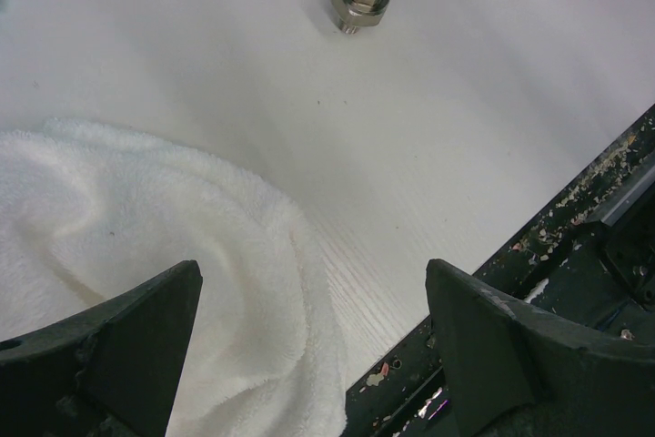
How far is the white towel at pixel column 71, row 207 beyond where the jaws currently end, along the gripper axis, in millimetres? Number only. 36
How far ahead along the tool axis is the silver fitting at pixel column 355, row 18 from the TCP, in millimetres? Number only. 211
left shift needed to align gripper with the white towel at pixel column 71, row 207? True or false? True
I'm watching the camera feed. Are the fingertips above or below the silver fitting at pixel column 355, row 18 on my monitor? Below
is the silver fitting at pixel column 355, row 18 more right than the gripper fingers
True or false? True
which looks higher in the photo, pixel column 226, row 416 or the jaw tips The jaw tips
